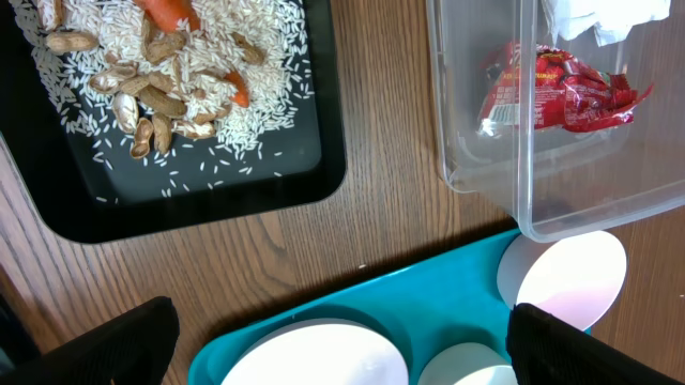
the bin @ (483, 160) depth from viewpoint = 29.4 cm
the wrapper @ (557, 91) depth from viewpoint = 26.6 cm
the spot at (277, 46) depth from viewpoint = 23.0 cm
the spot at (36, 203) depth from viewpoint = 19.8 cm
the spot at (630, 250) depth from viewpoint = 39.7 cm
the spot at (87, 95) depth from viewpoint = 22.0 cm
